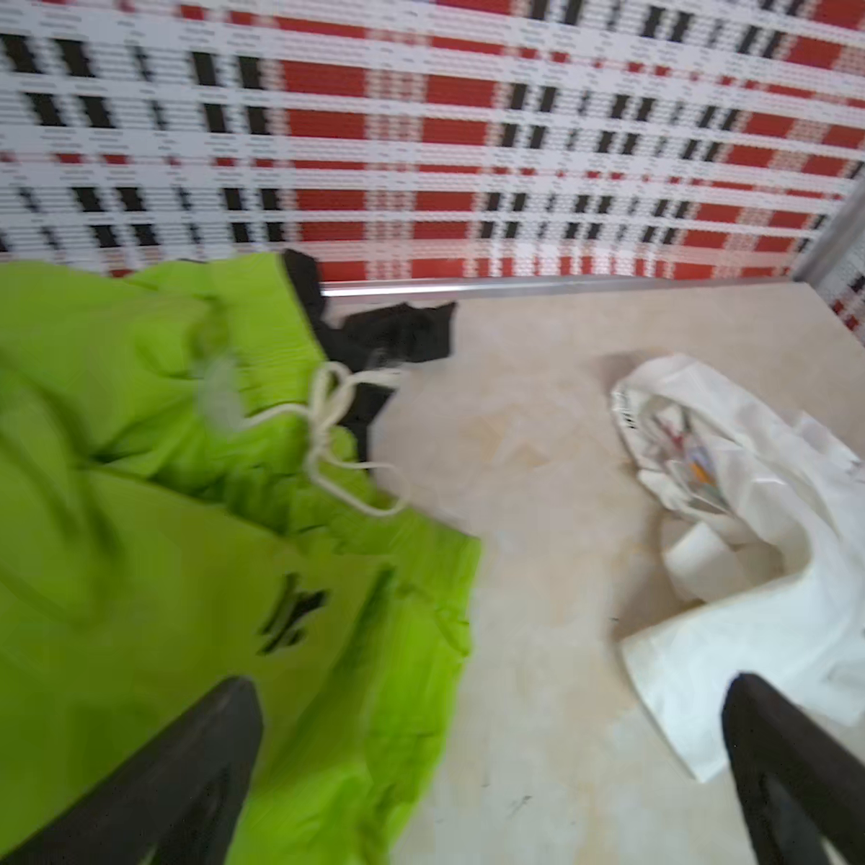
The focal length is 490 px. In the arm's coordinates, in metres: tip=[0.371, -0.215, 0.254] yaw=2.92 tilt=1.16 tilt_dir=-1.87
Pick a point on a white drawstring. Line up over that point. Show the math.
White drawstring: at (328, 419)
Where the gripper would land: (410, 804)
Error right in the image ≈ -0.072 m
Error up in the image ≈ 0.177 m
Image right, in the arm's axes = (cos(yaw), sin(yaw)) = (cos(2.92), sin(2.92)) = (-0.976, 0.220)
Image up, in the arm's axes = (-sin(yaw), cos(yaw)) = (-0.220, -0.976)
Move = error right · image right + error up · image up = -0.072 · (-0.976, 0.220) + 0.177 · (-0.220, -0.976) = (0.031, -0.189) m
Target = tip + move = (0.371, -0.215) + (0.031, -0.189) = (0.402, -0.404) m
Distance to move = √(0.031² + (-0.189)²) = 0.192 m
Lined up to begin with (within 0.02 m)? 0.192 ≥ 0.02, so no
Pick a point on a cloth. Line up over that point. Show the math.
Cloth: at (800, 570)
Where the gripper would land: (410, 804)
Error right in the image ≈ 0.227 m
Error up in the image ≈ 0.107 m
Image right, in the arm's axes = (cos(yaw), sin(yaw)) = (cos(2.92), sin(2.92)) = (-0.976, 0.220)
Image up, in the arm's axes = (-sin(yaw), cos(yaw)) = (-0.220, -0.976)
Move = error right · image right + error up · image up = 0.227 · (-0.976, 0.220) + 0.107 · (-0.220, -0.976) = (-0.245, -0.054) m
Target = tip + move = (0.371, -0.215) + (-0.245, -0.054) = (0.126, -0.269) m
Distance to move = √((-0.245)² + (-0.054)²) = 0.251 m
Lined up to begin with (within 0.02 m)? 0.251 ≥ 0.02, so no
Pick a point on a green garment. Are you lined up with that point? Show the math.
Green garment: at (89, 525)
Where the gripper would land: (410, 804)
Error right in the image ≈ -0.161 m
Error up in the image ≈ 0.091 m
Image right, in the arm's axes = (cos(yaw), sin(yaw)) = (cos(2.92), sin(2.92)) = (-0.976, 0.220)
Image up, in the arm's axes = (-sin(yaw), cos(yaw)) = (-0.220, -0.976)
Move = error right · image right + error up · image up = -0.161 · (-0.976, 0.220) + 0.091 · (-0.220, -0.976) = (0.137, -0.124) m
Target = tip + move = (0.371, -0.215) + (0.137, -0.124) = (0.508, -0.339) m
Distance to move = √(0.137² + (-0.124)²) = 0.185 m
Lined up (within 0.02 m)? 0.185 ≥ 0.02, so no
